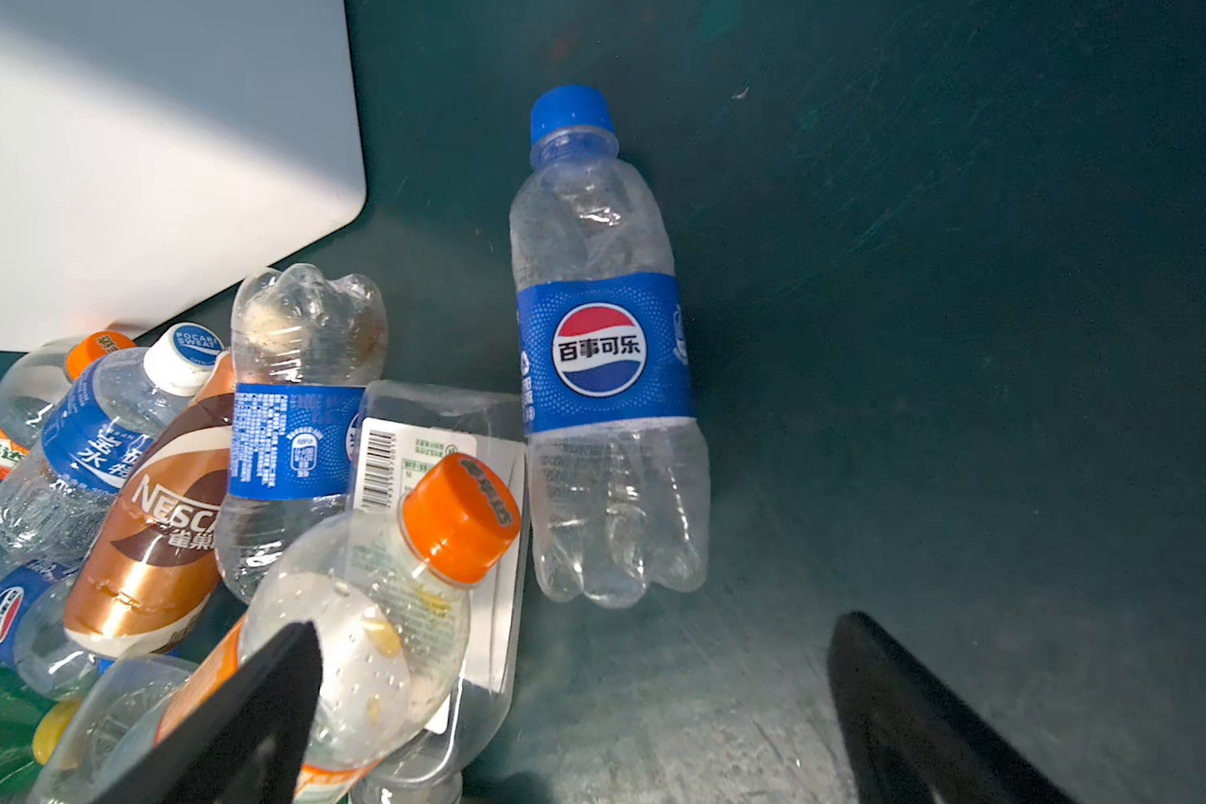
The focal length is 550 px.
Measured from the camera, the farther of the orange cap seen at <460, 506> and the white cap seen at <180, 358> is the white cap.
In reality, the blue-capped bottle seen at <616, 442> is 0.05 m wide.
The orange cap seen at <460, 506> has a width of 0.03 m.
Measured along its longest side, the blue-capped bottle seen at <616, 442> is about 0.16 m.
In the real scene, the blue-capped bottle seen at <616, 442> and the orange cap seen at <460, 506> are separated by 0.04 m, point to point.
